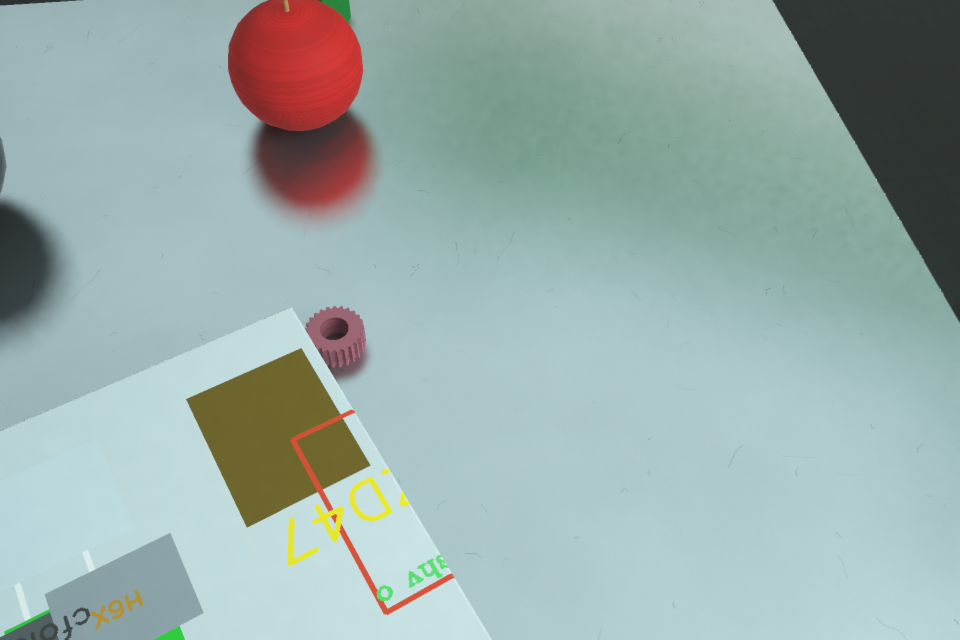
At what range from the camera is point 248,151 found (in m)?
0.45

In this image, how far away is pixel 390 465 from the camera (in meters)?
0.34

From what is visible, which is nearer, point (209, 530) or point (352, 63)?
point (209, 530)

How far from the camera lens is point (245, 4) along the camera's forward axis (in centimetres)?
53.0

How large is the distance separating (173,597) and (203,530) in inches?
0.81

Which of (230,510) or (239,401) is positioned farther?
(239,401)

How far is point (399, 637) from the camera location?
9.74 inches

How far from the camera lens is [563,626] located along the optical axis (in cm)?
30.8

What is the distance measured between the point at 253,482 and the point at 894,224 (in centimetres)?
31.6

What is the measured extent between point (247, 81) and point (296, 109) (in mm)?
25

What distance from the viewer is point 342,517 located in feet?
0.88

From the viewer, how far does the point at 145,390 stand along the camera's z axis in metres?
0.30

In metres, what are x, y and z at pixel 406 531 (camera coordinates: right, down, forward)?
(-0.021, 0.062, 0.267)

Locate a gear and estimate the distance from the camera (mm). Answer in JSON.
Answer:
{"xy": [337, 324], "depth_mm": 379}

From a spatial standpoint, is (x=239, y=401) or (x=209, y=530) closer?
(x=209, y=530)

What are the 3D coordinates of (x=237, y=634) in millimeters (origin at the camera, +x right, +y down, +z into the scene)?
(-66, 85, 247)

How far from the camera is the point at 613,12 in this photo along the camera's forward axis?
20.83 inches

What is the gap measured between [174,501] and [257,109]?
0.22m
